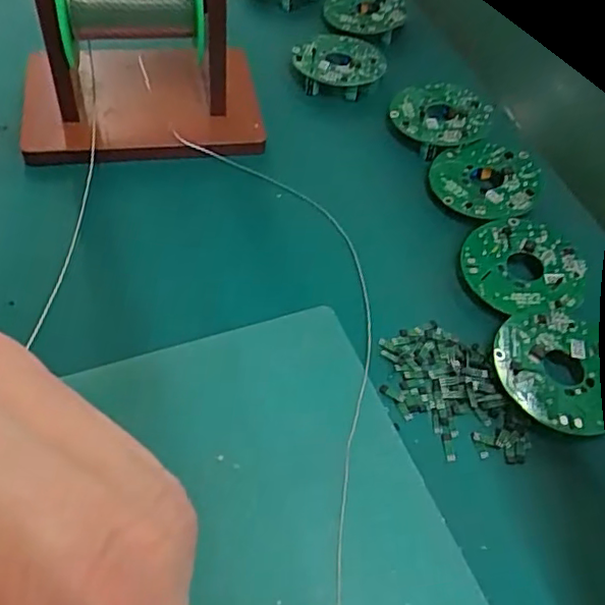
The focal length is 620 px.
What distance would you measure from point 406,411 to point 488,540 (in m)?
0.062

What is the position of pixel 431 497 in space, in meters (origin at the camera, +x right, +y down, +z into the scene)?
(0.053, 0.080, 0.253)

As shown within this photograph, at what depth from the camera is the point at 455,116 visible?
0.391 m

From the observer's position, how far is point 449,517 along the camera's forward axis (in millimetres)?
251

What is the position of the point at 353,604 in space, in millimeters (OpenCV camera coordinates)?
(19, 110, 225)

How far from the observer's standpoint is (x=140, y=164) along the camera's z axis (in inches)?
14.31

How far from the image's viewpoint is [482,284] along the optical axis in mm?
318

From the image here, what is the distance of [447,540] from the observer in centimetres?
24.5

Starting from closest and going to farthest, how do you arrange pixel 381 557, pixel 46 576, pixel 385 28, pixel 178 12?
pixel 46 576
pixel 381 557
pixel 178 12
pixel 385 28

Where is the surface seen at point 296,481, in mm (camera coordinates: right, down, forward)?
(-2, 72, 249)

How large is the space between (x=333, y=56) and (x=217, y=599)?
1.128ft

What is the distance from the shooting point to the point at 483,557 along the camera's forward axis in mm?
246

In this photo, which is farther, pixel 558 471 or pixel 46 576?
pixel 558 471

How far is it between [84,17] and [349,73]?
0.552 ft

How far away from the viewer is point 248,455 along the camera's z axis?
0.255 metres

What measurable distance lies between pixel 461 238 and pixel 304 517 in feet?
0.586

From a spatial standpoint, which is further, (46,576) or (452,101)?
(452,101)

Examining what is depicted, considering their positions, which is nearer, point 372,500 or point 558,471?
point 372,500

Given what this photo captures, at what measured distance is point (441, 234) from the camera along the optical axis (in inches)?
13.66

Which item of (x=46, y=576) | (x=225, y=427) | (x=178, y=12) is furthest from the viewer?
(x=178, y=12)

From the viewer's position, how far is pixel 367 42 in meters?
0.444

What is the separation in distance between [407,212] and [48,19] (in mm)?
215

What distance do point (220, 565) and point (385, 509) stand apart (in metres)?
0.067
